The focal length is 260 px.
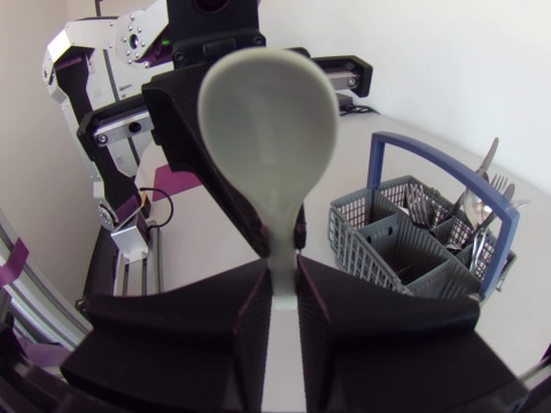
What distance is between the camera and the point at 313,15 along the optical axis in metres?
1.105

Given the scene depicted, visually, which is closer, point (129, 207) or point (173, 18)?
point (173, 18)

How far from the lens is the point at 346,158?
2.300 feet

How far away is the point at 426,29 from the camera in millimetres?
591

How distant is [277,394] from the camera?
25.4 centimetres

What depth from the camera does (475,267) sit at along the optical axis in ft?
0.799

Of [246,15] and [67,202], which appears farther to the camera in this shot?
[67,202]

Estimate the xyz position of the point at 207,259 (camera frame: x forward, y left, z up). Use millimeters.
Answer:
(466, 126, -99)

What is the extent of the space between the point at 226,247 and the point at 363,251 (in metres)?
0.279

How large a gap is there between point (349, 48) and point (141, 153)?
244.4 cm

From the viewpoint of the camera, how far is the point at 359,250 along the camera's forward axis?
0.957 feet

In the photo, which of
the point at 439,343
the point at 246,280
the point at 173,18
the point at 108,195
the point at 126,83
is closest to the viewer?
the point at 439,343

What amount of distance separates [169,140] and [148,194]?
0.688 m

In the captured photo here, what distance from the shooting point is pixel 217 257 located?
468mm

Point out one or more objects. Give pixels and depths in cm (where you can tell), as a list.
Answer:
- grey cutlery basket [425, 234]: 26.9 cm
- spoon [270, 109]

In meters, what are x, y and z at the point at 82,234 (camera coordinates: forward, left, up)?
(1.756, 1.635, -0.259)

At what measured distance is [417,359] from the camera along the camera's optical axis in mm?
37

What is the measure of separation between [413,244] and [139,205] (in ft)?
1.514
